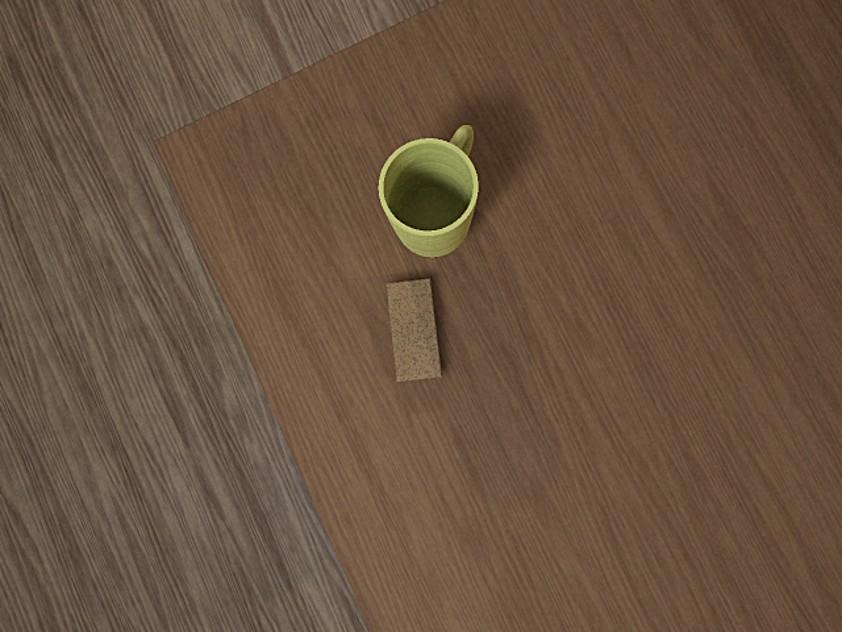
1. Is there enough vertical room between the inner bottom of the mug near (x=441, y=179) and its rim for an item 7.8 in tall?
no
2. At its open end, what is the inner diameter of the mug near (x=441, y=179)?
around 2.5 in
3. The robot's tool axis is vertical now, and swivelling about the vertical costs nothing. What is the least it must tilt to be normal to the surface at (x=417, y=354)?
around 0°
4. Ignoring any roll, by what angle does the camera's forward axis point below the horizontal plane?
around 84°
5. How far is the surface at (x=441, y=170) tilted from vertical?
around 2°
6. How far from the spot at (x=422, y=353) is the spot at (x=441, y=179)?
around 5.7 in
